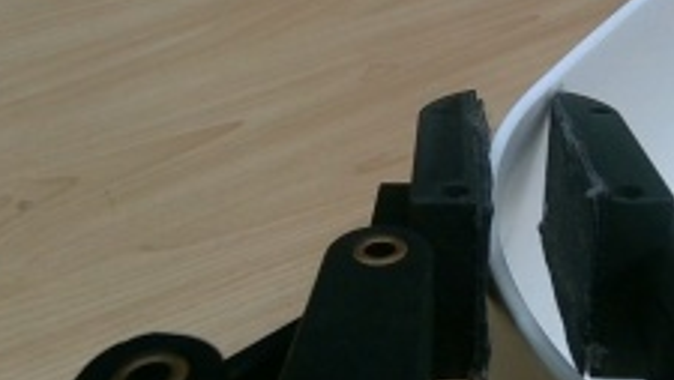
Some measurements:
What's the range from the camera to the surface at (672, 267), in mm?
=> Estimated at 66mm.
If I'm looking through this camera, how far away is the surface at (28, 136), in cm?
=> It's about 32cm away.
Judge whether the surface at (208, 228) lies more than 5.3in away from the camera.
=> yes
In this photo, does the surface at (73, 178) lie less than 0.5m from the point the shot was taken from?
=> yes
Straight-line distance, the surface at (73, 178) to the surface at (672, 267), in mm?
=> I get 278mm.
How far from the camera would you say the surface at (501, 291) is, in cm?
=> Approximately 9cm.
